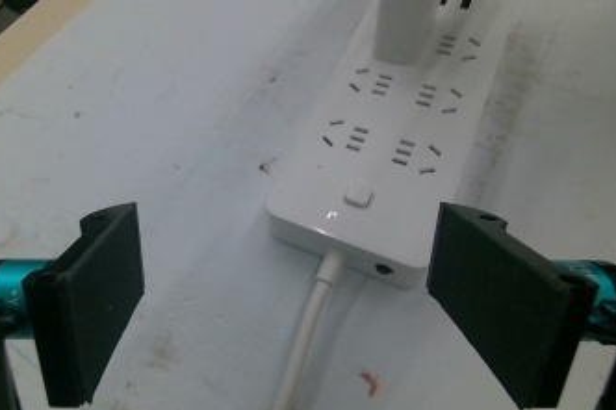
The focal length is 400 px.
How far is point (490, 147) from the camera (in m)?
0.237
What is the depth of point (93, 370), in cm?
8.0
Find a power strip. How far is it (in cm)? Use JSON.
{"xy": [372, 173], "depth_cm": 20.8}
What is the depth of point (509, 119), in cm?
24.4
